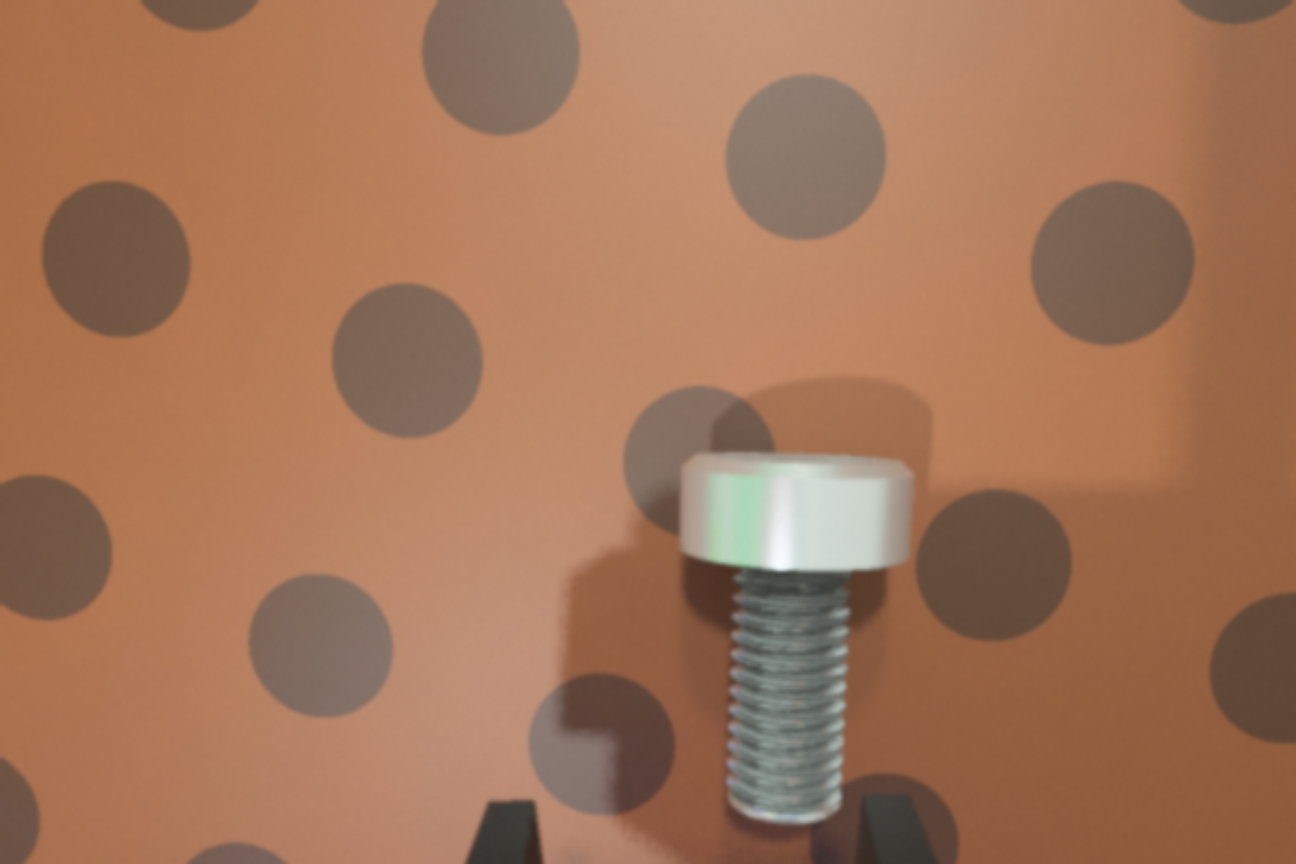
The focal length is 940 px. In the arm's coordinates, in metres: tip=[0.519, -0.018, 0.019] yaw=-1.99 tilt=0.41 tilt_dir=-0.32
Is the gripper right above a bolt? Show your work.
Bolt: pixel (792, 606)
Spot straight below the gripper: (710, 714)
Error right in the picture: about 0.014 m
Error up in the picture: about 0.027 m
Picture right, in the arm's axes = (cos(yaw), sin(yaw)) = (cos(-1.99), sin(-1.99)) = (-0.407, -0.913)
Picture up, in the arm's axes = (-sin(yaw), cos(yaw)) = (0.913, -0.407)
Move = error right * picture right + error up * picture up = 0.014 * (-0.407, -0.913) + 0.027 * (0.913, -0.407) = (0.019, -0.024) m
New position = tip + move = (0.519, -0.018) + (0.019, -0.024) = (0.538, -0.042) m
Length of the move = sqrt(0.019^2 + (-0.024)^2) = 0.031 m
Lined up (within 0.02 m)? 0.031 >= 0.02, so no
